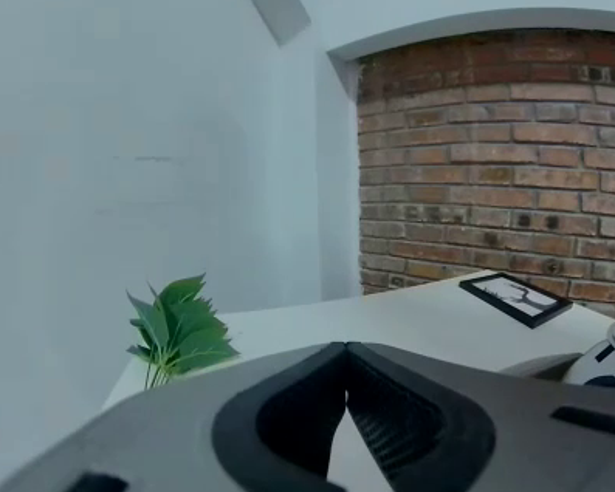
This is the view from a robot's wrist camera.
1. Where along the depth axis is the spot at pixel (525, 245), counting from the camera?
About 47.1cm.
2. Farther one, the spot at pixel (401, 410) or the spot at pixel (262, 105)?
The spot at pixel (262, 105) is more distant.
3. Can you tell how far the spot at pixel (378, 92) is from the camera?
About 65.4cm.
4. How much distance lies between the spot at pixel (401, 410) and the spot at pixel (560, 215), point to point?
About 71.6cm.
5. Between the spot at pixel (560, 215) and the spot at pixel (380, 82), what's closest to the camera?
The spot at pixel (560, 215), I think.
